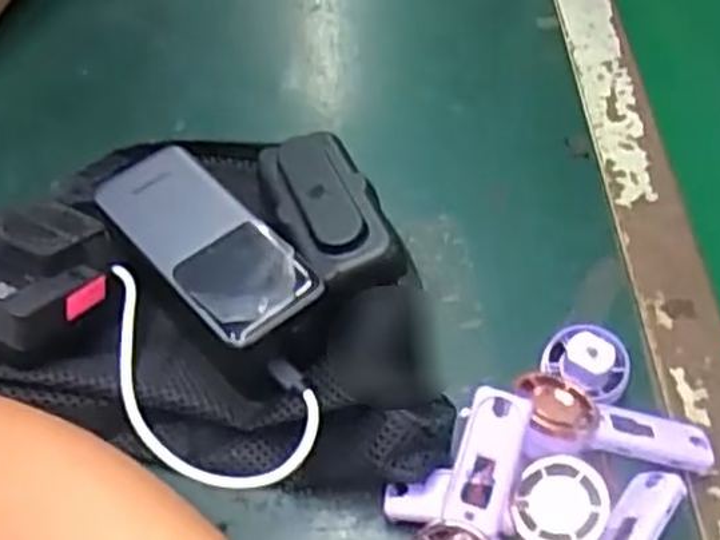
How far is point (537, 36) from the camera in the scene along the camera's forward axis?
0.563 meters

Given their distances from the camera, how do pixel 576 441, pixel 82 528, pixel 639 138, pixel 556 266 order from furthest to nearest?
1. pixel 639 138
2. pixel 556 266
3. pixel 576 441
4. pixel 82 528

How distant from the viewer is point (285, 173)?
45.3 cm

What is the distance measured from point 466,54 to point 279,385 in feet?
0.886

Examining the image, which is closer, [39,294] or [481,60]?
[39,294]

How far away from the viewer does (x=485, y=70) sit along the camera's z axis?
0.546 meters

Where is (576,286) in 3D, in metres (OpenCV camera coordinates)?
(0.115, 0.009, 0.464)

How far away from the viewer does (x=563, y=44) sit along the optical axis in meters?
0.563

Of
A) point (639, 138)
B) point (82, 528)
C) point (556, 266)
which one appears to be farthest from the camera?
point (639, 138)

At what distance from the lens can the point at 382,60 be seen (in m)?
0.549

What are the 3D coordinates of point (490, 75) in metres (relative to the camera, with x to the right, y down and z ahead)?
(0.081, -0.121, 0.543)

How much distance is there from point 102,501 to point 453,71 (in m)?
0.347

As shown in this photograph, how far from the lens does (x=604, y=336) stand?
41.2cm

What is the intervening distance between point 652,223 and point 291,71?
23.3 cm

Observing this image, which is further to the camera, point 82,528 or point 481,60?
point 481,60

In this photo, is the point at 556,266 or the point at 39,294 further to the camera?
the point at 556,266

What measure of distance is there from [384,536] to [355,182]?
0.174 m

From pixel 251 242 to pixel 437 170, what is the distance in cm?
13.7

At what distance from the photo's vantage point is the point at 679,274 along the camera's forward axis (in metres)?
0.461

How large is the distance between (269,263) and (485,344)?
0.120m

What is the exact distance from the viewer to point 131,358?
40.8 centimetres

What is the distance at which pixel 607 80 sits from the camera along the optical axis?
0.547 m

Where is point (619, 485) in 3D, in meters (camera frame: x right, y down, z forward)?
(0.115, 0.096, 0.389)
